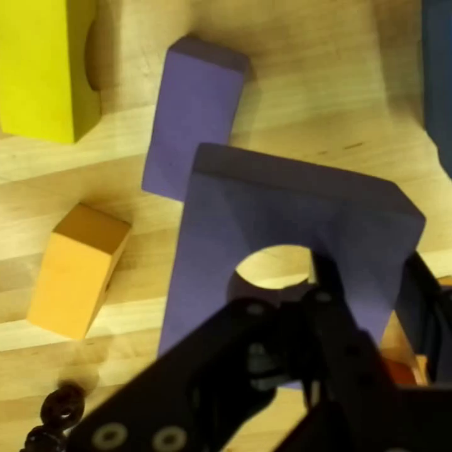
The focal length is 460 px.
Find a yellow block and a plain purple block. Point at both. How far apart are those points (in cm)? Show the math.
Yellow block: pixel (37, 29), depth ≈ 20.5 cm
Plain purple block: pixel (204, 68), depth ≈ 21.3 cm
Gap in the image plane ≈ 7.4 cm
Depth gap = 21.3 - 20.5 = 0.8 cm
Distance = √(gap in the image plane² + depth gap²) = √(7.4² + 0.8²) = 7.4 cm
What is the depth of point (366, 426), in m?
0.073
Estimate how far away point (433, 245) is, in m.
0.300
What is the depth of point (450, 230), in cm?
29.4
